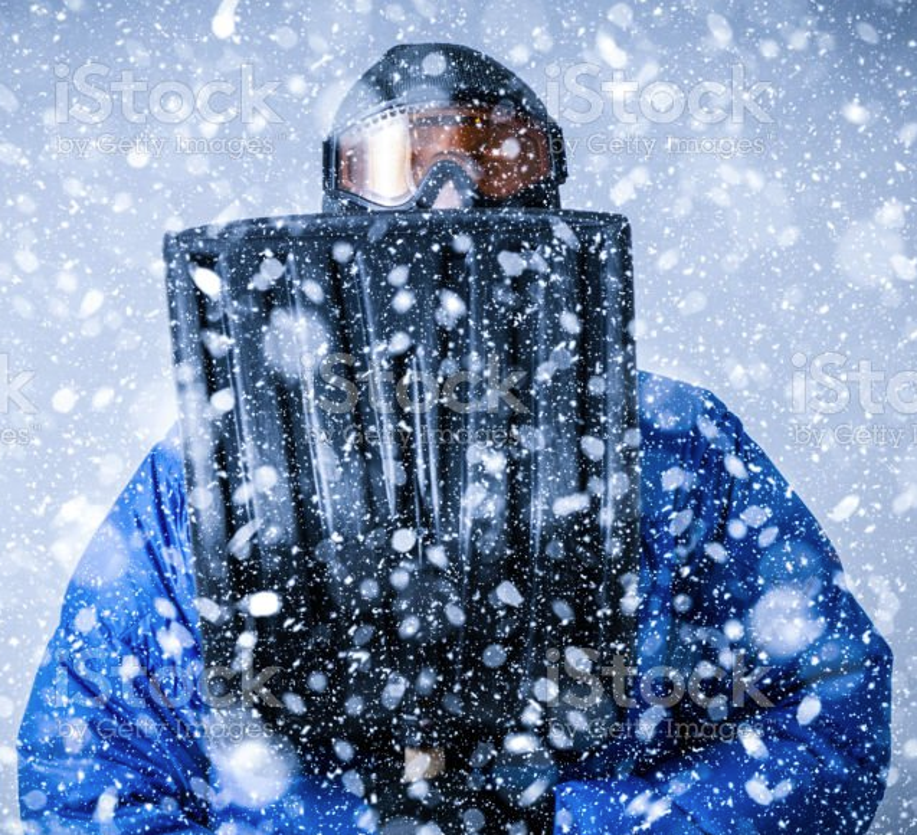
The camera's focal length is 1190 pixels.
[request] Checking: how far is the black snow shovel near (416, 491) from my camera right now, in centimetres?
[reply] 88.6
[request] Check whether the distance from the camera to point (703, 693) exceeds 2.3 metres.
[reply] no
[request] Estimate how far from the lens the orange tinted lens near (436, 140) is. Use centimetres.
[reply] 101.6
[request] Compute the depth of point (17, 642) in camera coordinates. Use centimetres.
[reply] 116.2
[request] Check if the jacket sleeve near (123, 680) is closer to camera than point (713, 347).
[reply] yes
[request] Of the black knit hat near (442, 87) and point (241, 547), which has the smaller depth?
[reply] point (241, 547)
